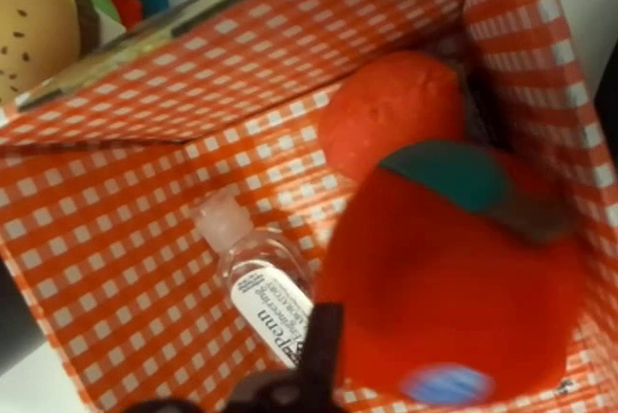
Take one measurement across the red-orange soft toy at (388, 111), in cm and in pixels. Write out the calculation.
Physical size: about 4.9 cm
Endpoints: (320, 139), (459, 83)
Apparent size = sqrt((459 - 320)^2 + (139 - 83)^2) = 150 px
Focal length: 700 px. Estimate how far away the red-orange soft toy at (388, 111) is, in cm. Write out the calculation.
Depth = focal length * physical size / apparent size = 700 * 4.9 / 150 = 22.9 cm
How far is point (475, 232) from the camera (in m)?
0.186
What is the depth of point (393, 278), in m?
0.186
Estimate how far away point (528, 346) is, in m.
0.189
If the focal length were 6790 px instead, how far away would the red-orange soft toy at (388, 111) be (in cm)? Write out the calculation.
Depth = focal length * physical size / apparent size = 6790 * 4.9 / 150 = 221.8 cm
